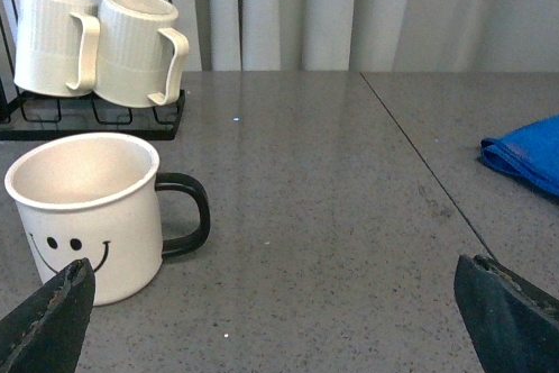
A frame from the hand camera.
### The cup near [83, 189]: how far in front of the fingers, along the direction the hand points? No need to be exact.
20 cm

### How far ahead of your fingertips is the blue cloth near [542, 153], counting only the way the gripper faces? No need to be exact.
30 cm

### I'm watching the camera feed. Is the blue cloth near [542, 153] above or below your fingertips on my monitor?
above

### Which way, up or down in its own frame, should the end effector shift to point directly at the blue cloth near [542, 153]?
down

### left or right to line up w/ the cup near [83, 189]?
left

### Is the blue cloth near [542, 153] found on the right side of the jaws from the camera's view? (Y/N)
Y

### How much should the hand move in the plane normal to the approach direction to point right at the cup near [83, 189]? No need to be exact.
left 11 cm; down 11 cm

